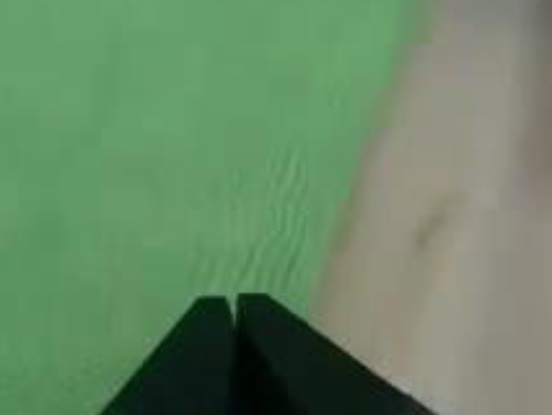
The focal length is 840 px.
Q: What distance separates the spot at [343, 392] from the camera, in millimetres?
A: 78 millimetres
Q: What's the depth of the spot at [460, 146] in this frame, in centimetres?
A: 20.5 centimetres
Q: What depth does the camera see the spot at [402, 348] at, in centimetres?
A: 16.7 centimetres
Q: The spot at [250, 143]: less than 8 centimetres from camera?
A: No
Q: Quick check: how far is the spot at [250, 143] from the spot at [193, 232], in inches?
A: 1.1 inches
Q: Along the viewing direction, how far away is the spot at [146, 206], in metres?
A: 0.165 metres
